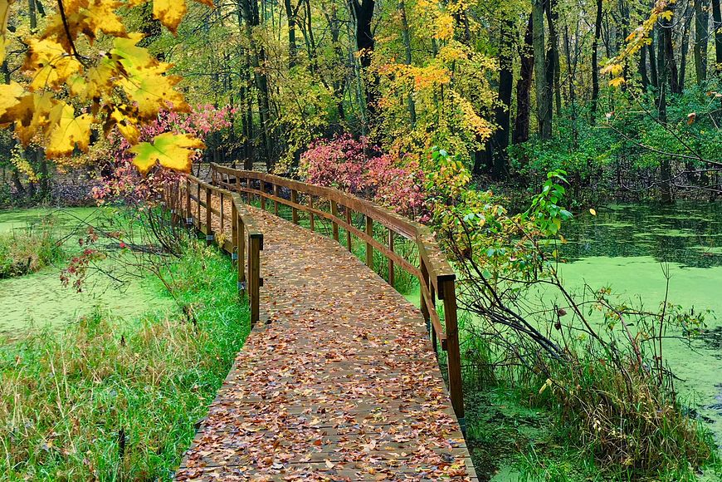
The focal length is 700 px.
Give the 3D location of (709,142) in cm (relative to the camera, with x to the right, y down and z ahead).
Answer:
(812, -229, 1622)

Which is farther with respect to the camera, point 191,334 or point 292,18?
point 292,18

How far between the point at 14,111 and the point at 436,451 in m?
3.48

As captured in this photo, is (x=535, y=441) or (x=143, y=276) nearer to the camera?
(x=535, y=441)

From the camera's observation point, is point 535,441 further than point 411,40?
No

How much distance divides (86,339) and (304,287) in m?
2.55

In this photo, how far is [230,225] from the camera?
1271cm

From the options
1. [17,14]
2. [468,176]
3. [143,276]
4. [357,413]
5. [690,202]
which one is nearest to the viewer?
[357,413]

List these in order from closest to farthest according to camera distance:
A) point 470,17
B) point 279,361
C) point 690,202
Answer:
point 279,361 < point 690,202 < point 470,17

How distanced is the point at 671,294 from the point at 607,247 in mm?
4001

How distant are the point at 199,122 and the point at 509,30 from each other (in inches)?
551

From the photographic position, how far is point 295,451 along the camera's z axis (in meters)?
4.40

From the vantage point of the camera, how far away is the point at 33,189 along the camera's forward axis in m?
24.7

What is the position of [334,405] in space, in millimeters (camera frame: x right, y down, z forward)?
(-191, 1199, 5098)

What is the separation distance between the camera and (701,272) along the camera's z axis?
1066 cm

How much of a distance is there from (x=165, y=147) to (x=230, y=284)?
356 inches

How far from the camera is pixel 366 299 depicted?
7941mm

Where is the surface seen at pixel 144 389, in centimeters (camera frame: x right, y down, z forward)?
(-198, 136, 638)

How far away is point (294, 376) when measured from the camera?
18.6 feet

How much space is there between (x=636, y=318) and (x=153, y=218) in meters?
9.88

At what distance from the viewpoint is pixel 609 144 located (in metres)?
20.6

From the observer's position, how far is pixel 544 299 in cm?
943

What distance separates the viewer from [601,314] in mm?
8773
